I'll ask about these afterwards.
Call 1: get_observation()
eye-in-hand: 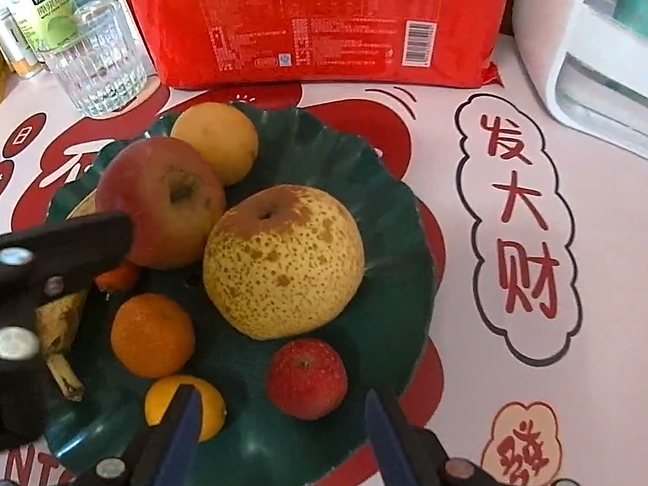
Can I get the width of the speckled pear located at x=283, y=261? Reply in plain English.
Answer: 2.6 in, roughly.
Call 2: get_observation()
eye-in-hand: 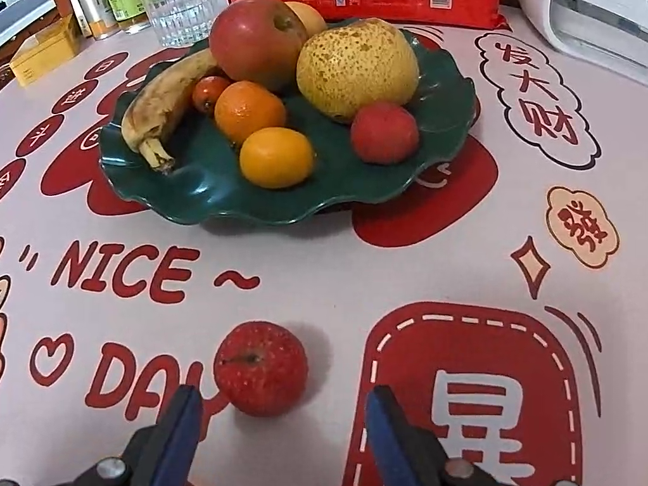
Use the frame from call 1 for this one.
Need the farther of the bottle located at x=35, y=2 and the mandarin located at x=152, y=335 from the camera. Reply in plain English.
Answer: That would be the bottle.
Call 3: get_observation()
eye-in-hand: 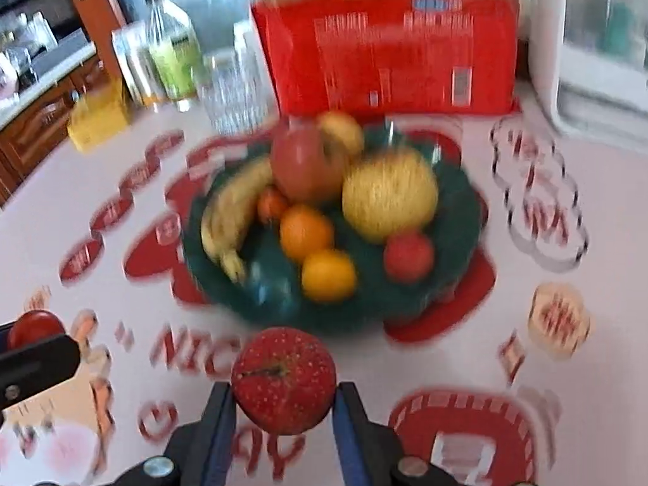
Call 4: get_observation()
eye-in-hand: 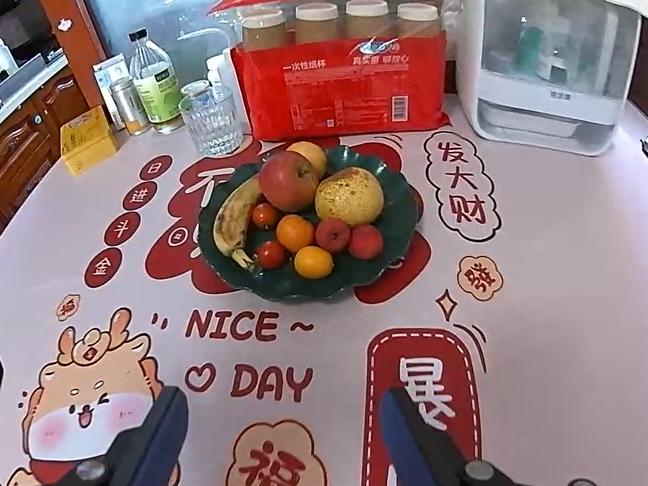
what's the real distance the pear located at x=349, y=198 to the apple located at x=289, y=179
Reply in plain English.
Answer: roughly 2.6 in
